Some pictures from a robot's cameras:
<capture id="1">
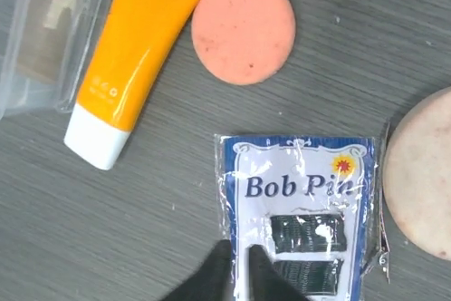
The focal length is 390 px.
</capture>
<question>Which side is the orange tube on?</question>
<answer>left</answer>
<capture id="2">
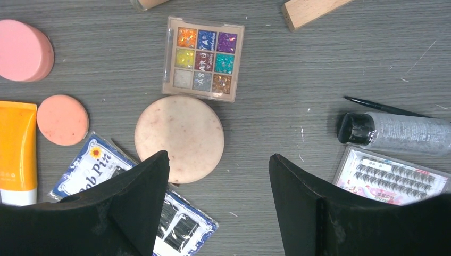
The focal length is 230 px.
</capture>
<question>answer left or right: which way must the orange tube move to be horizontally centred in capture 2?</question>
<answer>right</answer>
